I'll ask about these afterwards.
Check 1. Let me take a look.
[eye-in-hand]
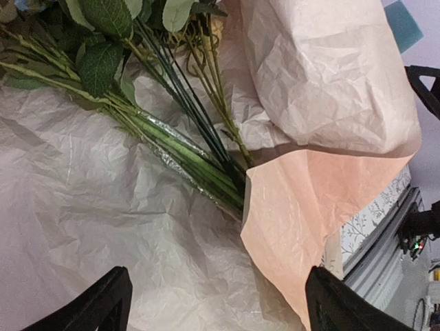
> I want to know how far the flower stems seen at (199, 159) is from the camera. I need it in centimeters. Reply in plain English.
I'd estimate 20.5 cm.
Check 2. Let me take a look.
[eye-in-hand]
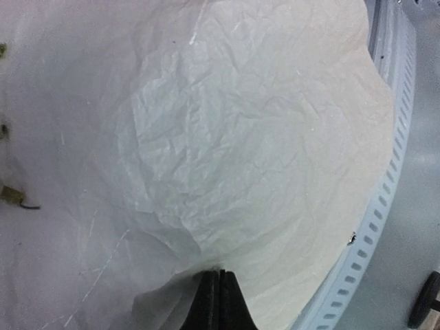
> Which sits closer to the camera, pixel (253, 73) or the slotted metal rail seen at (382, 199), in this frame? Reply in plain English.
Pixel (253, 73) sits closer.
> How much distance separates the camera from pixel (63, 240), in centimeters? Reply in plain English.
7.2 cm from the camera.
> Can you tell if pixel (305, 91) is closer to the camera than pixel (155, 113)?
nope
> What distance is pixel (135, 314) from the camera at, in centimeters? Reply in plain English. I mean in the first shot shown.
About 15.5 cm from the camera.
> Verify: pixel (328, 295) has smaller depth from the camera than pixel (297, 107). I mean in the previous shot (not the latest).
yep
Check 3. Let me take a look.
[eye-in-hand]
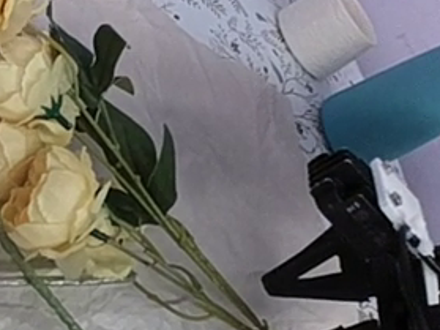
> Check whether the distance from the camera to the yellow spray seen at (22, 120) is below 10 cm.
nope
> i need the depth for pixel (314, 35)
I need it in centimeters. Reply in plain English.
60.6 cm, roughly.
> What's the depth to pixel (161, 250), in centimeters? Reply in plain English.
Roughly 31.0 cm.
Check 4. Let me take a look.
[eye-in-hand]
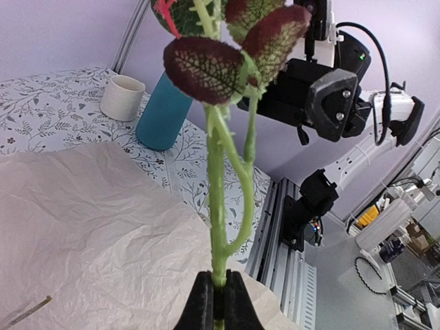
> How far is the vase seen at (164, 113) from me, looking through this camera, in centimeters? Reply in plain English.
The camera is 46.8 cm from the vase seen at (164, 113).
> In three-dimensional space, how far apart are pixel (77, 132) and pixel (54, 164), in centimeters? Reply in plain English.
Approximately 11.5 cm.
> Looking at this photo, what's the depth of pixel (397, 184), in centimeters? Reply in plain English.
The camera is 61.5 cm from pixel (397, 184).
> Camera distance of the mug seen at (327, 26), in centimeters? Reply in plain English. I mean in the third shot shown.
It's about 59.6 cm away.
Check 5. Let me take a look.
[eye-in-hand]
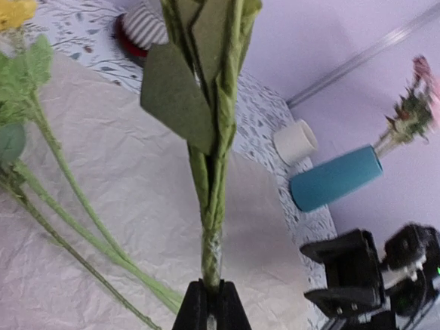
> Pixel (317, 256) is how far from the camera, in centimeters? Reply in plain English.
It's about 27.2 cm away.
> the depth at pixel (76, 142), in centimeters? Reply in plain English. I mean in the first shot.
Close to 17.3 cm.
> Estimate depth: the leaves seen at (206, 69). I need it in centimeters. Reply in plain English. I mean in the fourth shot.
It's roughly 5.8 cm from the lens.
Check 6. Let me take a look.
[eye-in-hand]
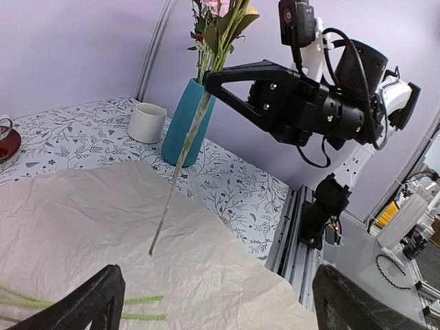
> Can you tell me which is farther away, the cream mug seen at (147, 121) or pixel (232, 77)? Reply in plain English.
The cream mug seen at (147, 121) is the more distant one.
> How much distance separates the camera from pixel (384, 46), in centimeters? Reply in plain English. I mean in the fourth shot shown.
That's 51.3 cm.
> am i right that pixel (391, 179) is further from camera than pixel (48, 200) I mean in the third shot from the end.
yep
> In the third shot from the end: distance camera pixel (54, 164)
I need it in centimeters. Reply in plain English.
Somewhere near 32.9 cm.
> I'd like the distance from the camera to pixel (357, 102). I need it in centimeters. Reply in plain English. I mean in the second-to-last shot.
That's 78.0 cm.
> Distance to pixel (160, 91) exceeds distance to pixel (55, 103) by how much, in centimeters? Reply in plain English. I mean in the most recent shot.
The gap is 32.1 cm.
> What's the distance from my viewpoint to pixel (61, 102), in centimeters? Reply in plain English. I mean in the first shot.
It's 17.4 cm away.
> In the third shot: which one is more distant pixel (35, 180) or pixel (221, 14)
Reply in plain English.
Pixel (221, 14) sits farther back.
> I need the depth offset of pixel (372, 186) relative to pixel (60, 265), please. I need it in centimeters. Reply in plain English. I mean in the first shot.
8.3 cm more distance.
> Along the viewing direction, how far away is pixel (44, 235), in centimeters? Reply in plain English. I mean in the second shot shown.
About 6.9 cm from the camera.
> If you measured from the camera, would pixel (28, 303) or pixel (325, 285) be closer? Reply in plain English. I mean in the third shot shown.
It looks like pixel (28, 303) is nearer.
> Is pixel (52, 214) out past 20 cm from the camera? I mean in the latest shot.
yep
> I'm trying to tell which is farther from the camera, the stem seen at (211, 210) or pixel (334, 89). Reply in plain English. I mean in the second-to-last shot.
It would be pixel (334, 89).
